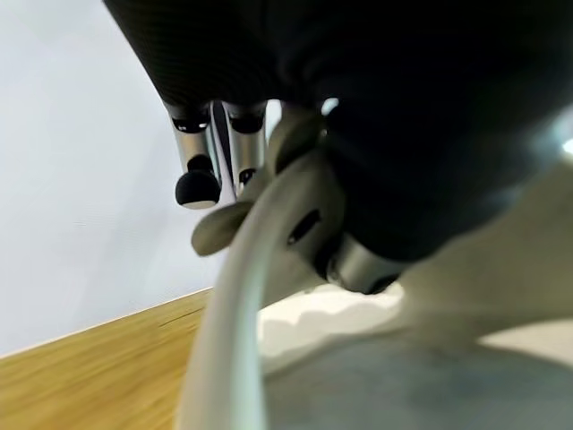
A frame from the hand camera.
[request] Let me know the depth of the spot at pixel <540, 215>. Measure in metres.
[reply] The spot at pixel <540, 215> sits about 0.129 metres away.
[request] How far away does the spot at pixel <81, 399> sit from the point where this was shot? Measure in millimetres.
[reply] I'd estimate 128 millimetres.
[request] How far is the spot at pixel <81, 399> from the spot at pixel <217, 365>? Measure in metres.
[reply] approx 0.106 metres
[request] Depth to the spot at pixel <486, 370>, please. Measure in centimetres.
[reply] Estimated at 18.5 centimetres.
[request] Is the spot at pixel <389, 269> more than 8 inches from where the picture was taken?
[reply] No
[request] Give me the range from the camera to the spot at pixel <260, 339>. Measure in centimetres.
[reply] The depth is 15.5 centimetres.
